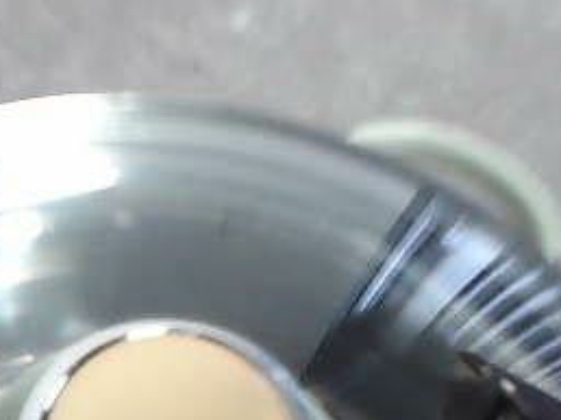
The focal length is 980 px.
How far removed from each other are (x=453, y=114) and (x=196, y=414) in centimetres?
33.6

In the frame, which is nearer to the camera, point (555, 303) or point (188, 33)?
point (555, 303)

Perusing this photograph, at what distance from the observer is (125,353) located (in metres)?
0.155

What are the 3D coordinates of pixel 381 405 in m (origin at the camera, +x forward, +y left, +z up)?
(0.272, -0.026, -0.052)

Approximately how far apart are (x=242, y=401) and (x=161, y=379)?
13 millimetres

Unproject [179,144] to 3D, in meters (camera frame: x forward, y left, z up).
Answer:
(0.256, 0.026, 0.017)

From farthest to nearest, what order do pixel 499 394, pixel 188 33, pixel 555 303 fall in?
1. pixel 188 33
2. pixel 555 303
3. pixel 499 394

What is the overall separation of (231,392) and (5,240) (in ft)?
0.380

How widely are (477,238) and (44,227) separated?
0.108 m

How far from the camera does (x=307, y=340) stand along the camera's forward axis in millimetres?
262

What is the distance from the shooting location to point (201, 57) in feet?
1.522

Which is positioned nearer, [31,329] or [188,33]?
[31,329]

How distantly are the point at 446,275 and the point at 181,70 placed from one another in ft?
0.781

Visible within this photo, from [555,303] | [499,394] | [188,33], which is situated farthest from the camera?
[188,33]

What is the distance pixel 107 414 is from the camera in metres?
0.148

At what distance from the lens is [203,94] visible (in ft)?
1.478

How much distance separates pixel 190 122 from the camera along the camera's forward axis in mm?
257

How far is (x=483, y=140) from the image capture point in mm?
458

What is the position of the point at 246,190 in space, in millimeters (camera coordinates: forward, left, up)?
(256, 9, 5)

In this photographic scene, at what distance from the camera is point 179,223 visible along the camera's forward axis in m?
0.257

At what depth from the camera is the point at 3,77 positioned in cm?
43.8

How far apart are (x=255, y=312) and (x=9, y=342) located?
0.216ft
